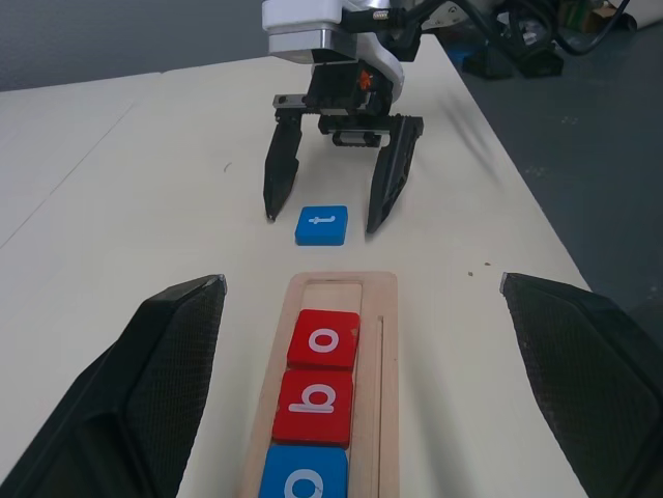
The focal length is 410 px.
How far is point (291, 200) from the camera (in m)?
0.298
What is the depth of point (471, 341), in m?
0.193
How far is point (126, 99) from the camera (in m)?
0.518
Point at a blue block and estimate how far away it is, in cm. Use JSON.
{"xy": [297, 471], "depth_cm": 14.9}
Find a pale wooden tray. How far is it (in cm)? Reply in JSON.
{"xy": [369, 293], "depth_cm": 21.9}
